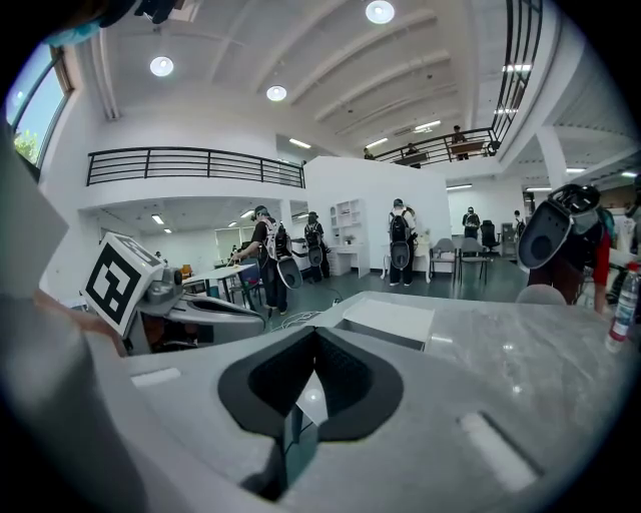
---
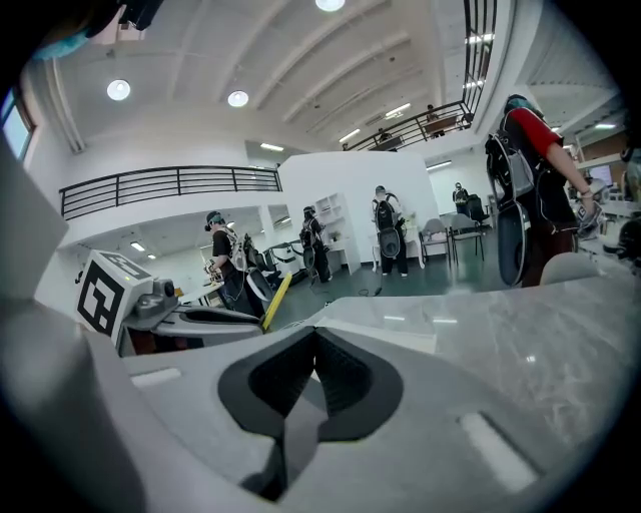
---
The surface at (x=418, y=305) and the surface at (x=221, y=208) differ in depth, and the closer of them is the surface at (x=418, y=305).
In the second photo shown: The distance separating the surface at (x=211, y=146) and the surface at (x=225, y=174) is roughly 1.01 metres.
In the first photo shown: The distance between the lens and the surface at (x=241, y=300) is 2.63 metres.
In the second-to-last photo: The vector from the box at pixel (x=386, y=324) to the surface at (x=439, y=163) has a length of 4.84 metres.
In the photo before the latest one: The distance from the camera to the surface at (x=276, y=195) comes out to 4.12 metres.
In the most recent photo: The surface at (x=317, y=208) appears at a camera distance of 3.76 metres.
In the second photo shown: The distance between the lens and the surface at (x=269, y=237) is 4.09 metres.
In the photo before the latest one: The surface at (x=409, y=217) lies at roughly 2.36 metres from the camera.
